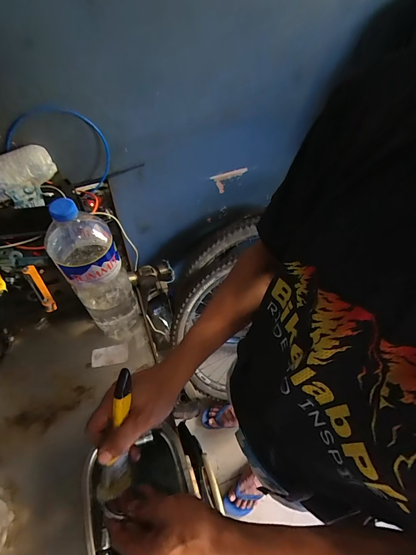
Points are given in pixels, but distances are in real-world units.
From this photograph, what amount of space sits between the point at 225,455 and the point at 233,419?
138 mm

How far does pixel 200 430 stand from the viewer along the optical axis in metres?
1.25

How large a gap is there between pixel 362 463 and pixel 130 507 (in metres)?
0.28

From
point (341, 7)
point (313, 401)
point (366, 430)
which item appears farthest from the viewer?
point (341, 7)

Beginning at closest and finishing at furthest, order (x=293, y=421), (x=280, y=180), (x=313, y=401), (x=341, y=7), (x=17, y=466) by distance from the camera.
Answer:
(x=313, y=401) → (x=293, y=421) → (x=17, y=466) → (x=341, y=7) → (x=280, y=180)

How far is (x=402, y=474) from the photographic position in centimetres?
21.6

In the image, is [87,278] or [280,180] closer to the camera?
[87,278]

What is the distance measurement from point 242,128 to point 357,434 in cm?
85.5

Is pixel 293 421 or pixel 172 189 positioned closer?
pixel 293 421

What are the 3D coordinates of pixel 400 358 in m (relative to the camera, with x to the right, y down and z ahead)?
(0.136, 0.057, 0.212)

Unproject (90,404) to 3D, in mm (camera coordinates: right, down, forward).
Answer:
(-213, 229, 543)

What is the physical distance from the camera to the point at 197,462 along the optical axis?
70.3cm

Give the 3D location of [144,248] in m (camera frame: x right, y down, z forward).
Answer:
(-0.235, -0.106, 1.106)

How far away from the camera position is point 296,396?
1.048 feet

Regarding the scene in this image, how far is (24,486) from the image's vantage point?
0.47 m

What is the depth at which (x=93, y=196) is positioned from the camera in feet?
2.56

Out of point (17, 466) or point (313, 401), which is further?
point (17, 466)

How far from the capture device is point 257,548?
12.13 inches

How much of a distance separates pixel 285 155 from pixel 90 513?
1064 mm

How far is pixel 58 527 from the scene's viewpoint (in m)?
0.45

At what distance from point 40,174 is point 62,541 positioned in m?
0.69

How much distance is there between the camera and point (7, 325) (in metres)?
0.60

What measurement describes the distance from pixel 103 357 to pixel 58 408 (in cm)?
11.0
